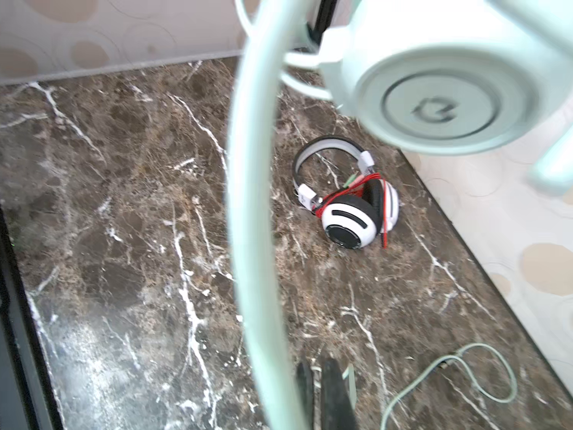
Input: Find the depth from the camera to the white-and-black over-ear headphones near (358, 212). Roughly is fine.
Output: Somewhere near 41 cm.
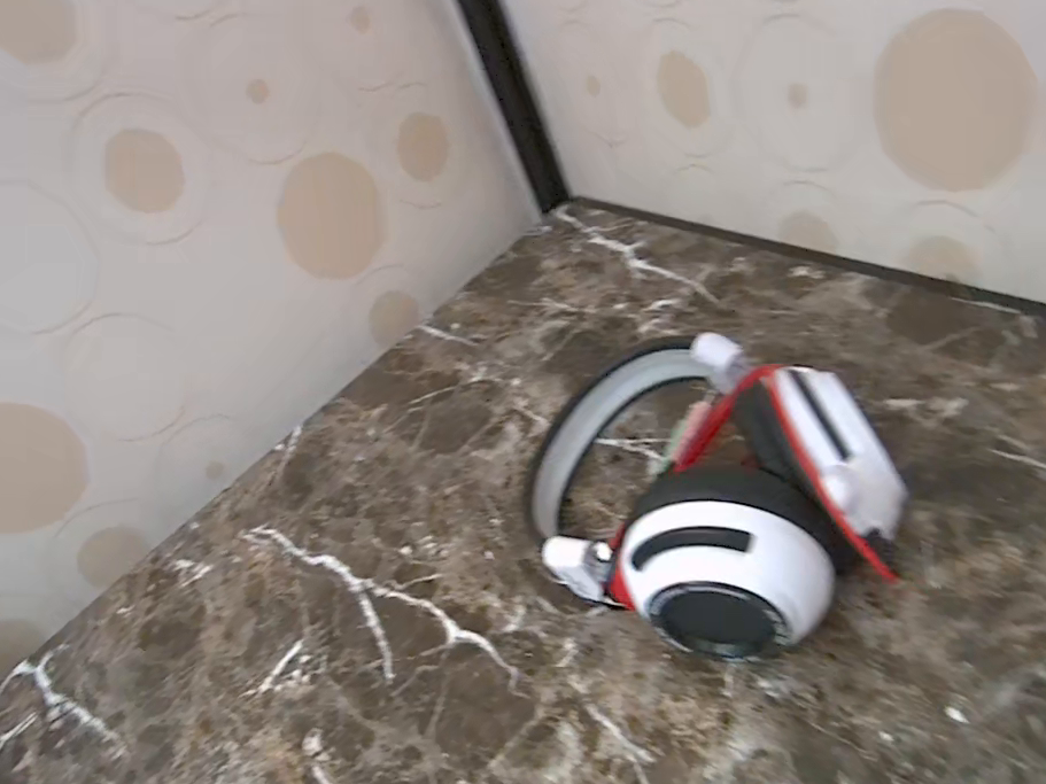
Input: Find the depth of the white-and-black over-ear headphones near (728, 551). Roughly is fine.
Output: Somewhere near 33 cm.
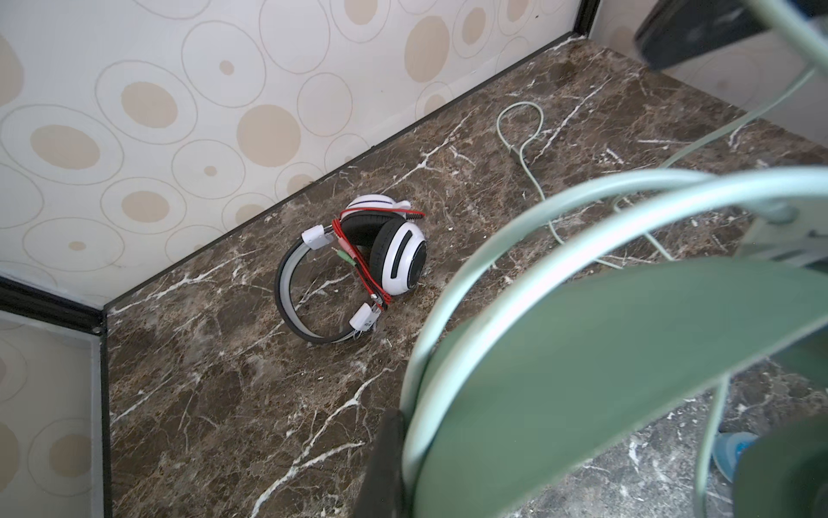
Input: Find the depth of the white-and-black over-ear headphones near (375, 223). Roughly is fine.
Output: Somewhere near 40 cm.
